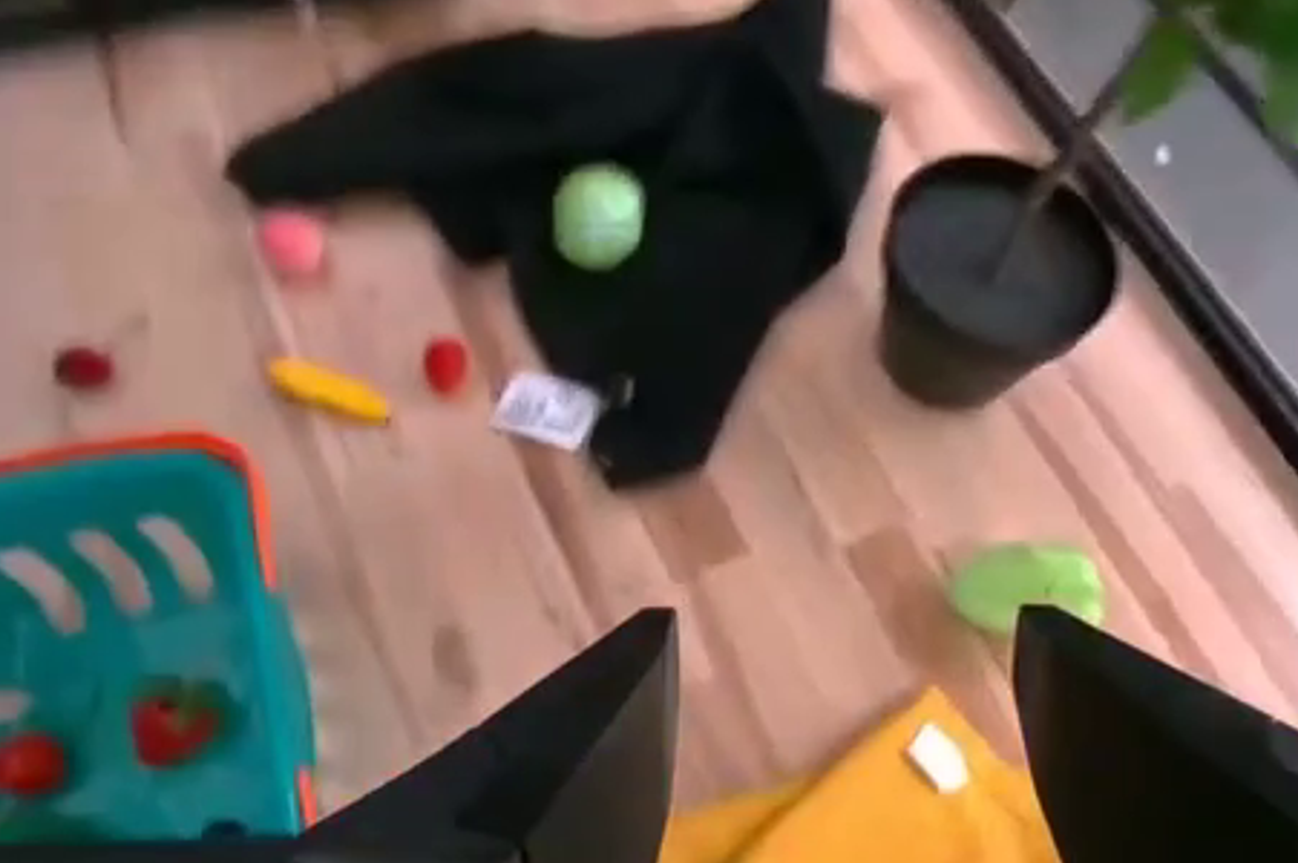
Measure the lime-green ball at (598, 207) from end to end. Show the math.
True span: about 5.6 cm
Edges: (598, 165), (598, 268)
Apparent span = 268 - 165 = 103 px
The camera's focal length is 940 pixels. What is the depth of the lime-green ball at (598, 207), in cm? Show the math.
Distance = focal length * true span / apparent span = 940 * 5.6 / 103 = 51.1 cm
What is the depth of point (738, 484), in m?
0.498
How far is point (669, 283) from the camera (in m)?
0.531
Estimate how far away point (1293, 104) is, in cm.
25.4
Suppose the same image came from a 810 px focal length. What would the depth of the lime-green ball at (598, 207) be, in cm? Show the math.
Distance = focal length * true span / apparent span = 810 * 5.6 / 103 = 44.0 cm
